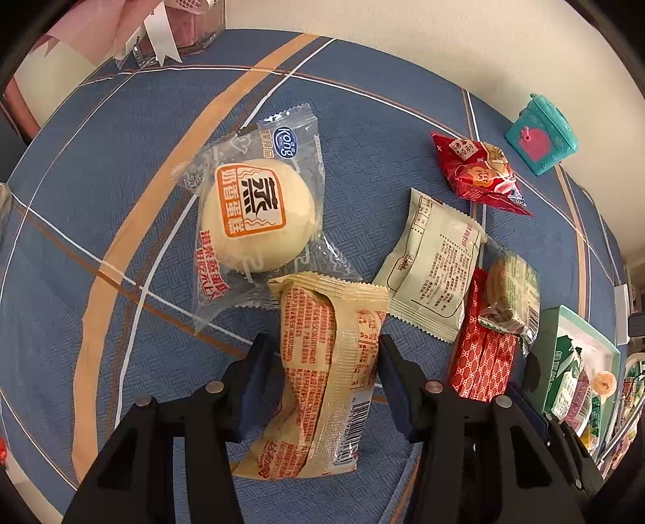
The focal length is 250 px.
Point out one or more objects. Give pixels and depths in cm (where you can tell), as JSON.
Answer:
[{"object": "clear wrapper", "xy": [254, 214]}, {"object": "pale packet", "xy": [435, 262], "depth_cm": 12.9}]

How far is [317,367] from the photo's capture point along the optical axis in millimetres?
90

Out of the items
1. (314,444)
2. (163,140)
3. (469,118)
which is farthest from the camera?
(469,118)

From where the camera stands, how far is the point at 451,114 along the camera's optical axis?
197mm

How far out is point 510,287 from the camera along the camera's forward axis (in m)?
0.118

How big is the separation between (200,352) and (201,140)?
147 millimetres

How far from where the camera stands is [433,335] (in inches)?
5.38

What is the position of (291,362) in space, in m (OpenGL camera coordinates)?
(-0.011, -0.033, -0.090)

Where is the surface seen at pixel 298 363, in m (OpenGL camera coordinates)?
(-0.009, -0.033, -0.090)

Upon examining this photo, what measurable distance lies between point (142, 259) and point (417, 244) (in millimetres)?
163

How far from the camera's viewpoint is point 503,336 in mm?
134

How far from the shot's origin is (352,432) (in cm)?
9.4

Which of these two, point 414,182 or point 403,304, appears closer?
point 403,304

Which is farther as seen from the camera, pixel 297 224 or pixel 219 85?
pixel 219 85

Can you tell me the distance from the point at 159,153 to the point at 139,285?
103mm

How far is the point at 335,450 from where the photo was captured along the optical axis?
0.089 m

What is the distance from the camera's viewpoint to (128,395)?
101 mm

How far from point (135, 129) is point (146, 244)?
0.422 feet
